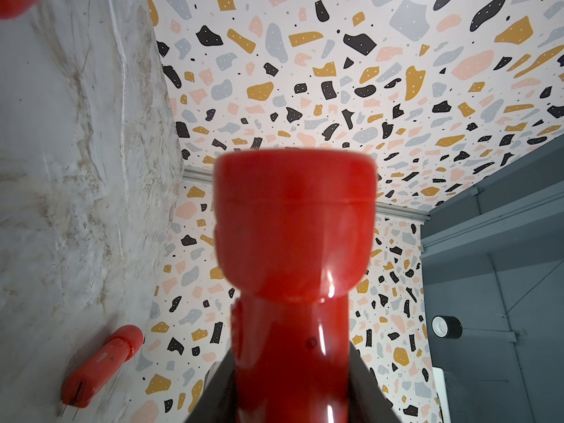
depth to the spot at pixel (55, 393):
25.7 cm
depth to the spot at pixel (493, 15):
38.1 cm
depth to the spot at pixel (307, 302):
6.0 cm
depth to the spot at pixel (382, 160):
70.8 cm
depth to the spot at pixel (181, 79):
50.2 cm
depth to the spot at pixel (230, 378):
7.3 cm
